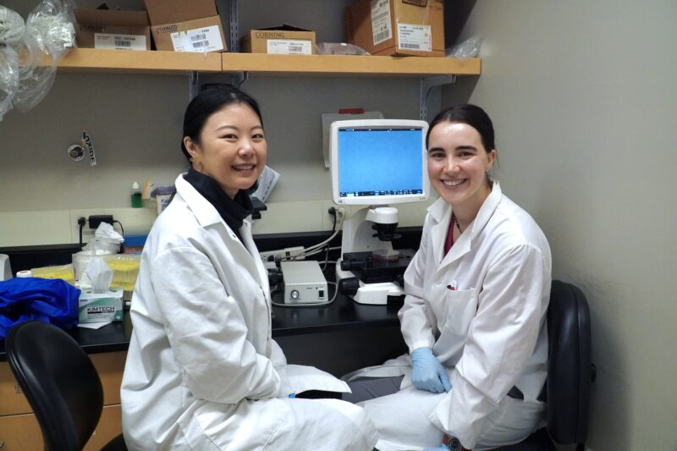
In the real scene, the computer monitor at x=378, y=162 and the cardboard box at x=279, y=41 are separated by 0.44 meters, point to point.
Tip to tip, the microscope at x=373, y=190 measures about 0.52 meters.
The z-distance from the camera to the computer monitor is 2.08 meters.
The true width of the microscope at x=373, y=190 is 0.26 meters.
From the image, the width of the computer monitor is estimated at 0.26 meters.
